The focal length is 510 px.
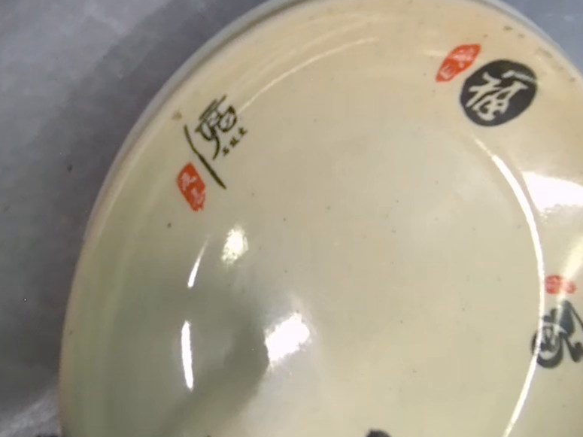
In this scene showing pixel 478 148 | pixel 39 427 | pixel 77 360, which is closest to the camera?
pixel 77 360

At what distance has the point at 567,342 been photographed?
159 millimetres

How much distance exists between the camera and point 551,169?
5.73 inches

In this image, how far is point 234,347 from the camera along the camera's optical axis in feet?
0.40

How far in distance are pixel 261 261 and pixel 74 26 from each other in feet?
0.22

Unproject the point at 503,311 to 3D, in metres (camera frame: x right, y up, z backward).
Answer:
(0.057, -0.023, -0.153)

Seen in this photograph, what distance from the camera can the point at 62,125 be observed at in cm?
10.8

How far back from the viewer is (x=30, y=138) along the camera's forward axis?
106 millimetres

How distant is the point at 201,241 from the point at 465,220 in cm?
7.2

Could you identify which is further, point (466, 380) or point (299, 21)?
point (466, 380)

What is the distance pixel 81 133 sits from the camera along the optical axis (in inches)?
4.32

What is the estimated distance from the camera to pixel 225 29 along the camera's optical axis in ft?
0.39

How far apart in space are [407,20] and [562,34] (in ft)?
0.22

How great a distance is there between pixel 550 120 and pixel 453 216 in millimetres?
33

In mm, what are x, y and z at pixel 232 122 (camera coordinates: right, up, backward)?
(-13, 20, -108)

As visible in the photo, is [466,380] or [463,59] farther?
[466,380]

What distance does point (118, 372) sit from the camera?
10.5 centimetres

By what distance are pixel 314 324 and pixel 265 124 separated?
0.05 meters

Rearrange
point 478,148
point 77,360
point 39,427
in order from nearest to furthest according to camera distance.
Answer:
point 77,360, point 39,427, point 478,148

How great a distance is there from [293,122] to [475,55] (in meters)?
0.05

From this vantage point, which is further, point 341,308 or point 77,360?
point 341,308

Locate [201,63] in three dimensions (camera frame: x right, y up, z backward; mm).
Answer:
(-19, 30, -100)

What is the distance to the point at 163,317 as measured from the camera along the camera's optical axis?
4.38 inches
